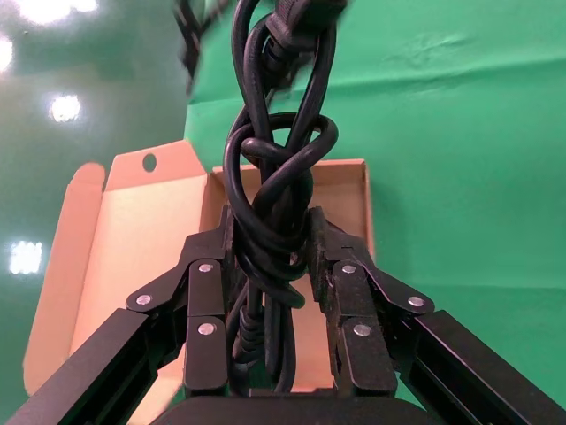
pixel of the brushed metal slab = not in this picture
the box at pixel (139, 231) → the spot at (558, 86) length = 51.3 centimeters
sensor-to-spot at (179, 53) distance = 57.2 centimeters
